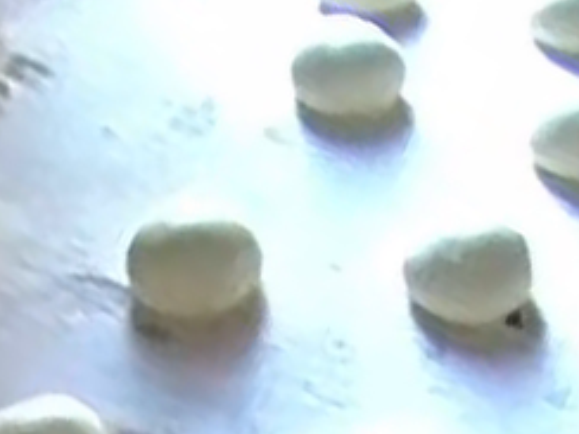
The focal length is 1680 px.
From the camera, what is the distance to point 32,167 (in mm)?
657

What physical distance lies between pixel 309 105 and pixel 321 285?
11.4 cm

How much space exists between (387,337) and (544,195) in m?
0.10

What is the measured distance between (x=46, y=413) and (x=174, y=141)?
0.594ft

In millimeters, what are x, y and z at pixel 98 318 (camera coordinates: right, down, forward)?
(-63, 34, 579)

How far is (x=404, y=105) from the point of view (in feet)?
2.24

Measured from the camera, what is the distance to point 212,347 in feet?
1.85

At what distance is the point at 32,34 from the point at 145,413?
0.808ft

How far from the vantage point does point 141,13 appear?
74.6 centimetres

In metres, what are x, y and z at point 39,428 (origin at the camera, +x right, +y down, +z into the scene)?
(-0.072, 0.061, 0.503)

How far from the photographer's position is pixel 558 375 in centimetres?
55.0

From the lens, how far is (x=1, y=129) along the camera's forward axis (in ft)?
2.23

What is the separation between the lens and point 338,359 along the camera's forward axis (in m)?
0.56

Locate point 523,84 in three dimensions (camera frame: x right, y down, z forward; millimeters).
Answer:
(97, -55, 692)

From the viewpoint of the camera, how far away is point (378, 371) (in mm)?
555

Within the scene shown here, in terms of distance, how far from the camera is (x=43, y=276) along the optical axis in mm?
601

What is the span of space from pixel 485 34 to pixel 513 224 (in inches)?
6.18
